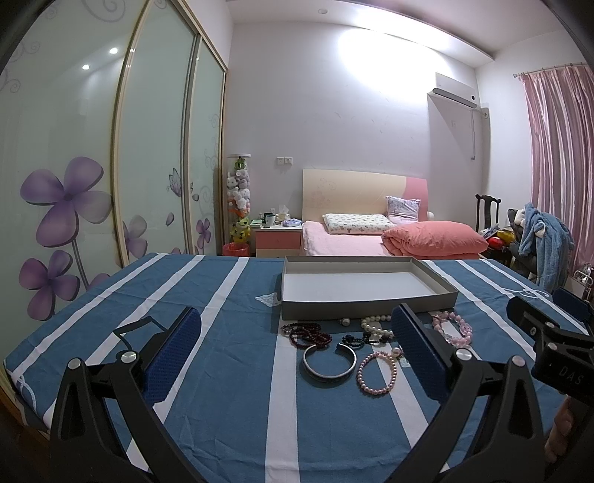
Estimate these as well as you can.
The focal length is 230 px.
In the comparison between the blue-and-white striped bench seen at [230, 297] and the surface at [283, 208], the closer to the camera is the blue-and-white striped bench seen at [230, 297].
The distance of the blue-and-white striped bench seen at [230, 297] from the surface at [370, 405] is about 29.9 centimeters.
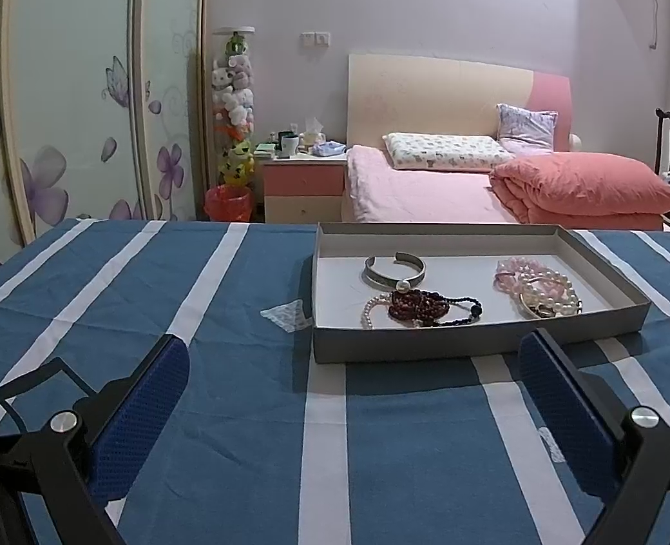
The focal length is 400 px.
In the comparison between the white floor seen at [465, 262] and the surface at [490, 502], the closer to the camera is the surface at [490, 502].
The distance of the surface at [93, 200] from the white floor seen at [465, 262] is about 123.7 centimeters.
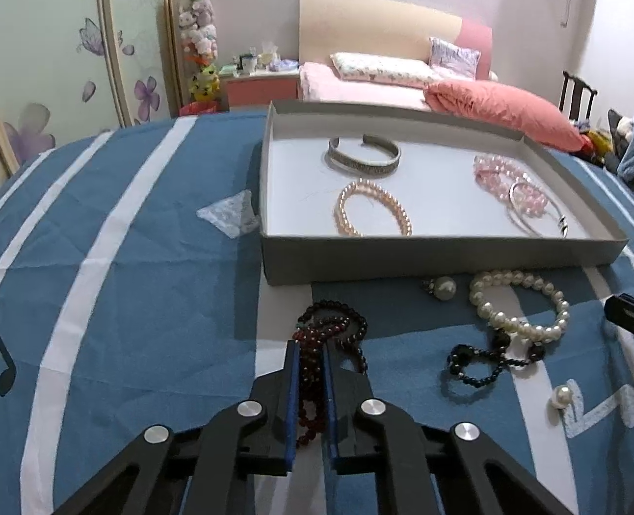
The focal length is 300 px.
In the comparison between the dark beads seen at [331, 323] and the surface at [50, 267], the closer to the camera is the dark beads seen at [331, 323].
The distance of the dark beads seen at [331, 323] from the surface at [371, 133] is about 22.8 centimeters.
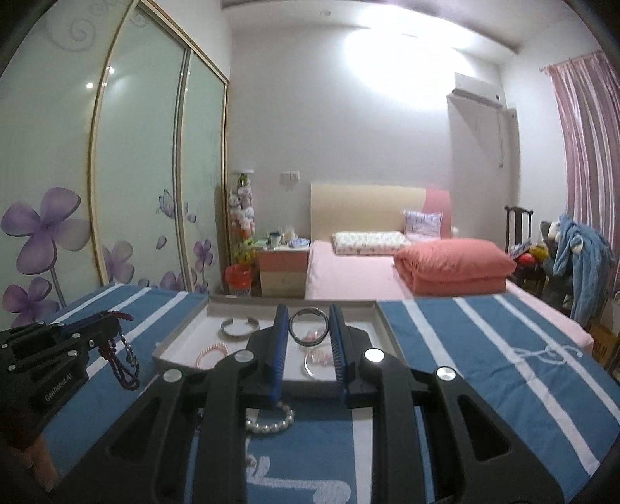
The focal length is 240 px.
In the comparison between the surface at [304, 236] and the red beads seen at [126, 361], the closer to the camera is the red beads seen at [126, 361].
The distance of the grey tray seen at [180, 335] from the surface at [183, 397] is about 32.4 centimeters.
